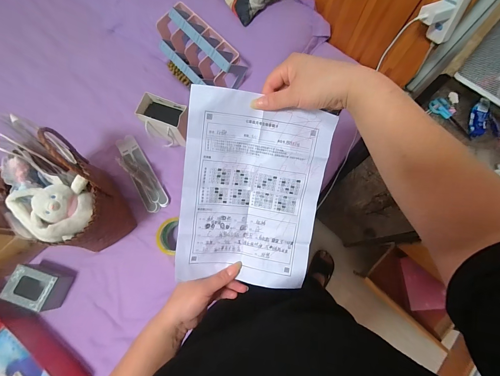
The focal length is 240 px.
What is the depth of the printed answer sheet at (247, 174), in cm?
33.7
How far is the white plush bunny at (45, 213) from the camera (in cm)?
49.6
